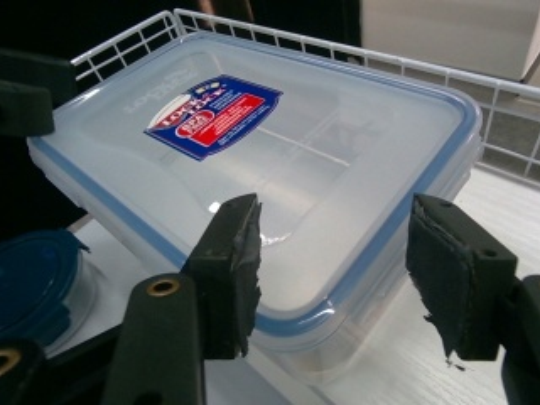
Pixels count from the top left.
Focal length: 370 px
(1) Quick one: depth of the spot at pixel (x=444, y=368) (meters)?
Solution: about 0.299 meters
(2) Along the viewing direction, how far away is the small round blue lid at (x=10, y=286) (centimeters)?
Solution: about 41.7 centimeters
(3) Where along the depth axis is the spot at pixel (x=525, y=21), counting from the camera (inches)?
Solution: about 50.5 inches
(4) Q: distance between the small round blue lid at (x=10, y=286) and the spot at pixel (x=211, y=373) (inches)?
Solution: about 9.4 inches
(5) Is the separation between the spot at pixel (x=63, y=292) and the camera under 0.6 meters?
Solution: yes
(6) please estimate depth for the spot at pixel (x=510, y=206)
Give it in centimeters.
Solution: about 39.7 centimeters
